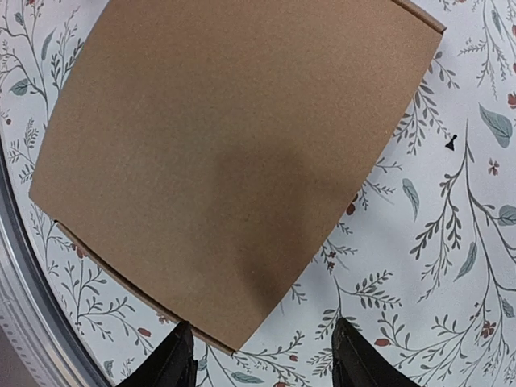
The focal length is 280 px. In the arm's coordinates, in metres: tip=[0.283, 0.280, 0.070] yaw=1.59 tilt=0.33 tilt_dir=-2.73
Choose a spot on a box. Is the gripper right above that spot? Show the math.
Box: pixel (218, 131)
Going straight down, the gripper lands at: (270, 295)
Error right in the picture ≈ -0.022 m
Error up in the picture ≈ 0.076 m
Picture right, in the arm's axes = (cos(yaw), sin(yaw)) = (cos(1.59), sin(1.59)) = (-0.019, 1.000)
Picture up, in the arm's axes = (-sin(yaw), cos(yaw)) = (-1.000, -0.019)
Move = error right * picture right + error up * picture up = -0.022 * (-0.019, 1.000) + 0.076 * (-1.000, -0.019) = (-0.076, -0.023) m
Goal = tip + move = (0.283, 0.280) + (-0.076, -0.023) = (0.207, 0.257) m
Length of the move = sqrt((-0.076)^2 + (-0.023)^2) = 0.079 m
Lined up (within 0.02 m)? 0.079 >= 0.02, so no
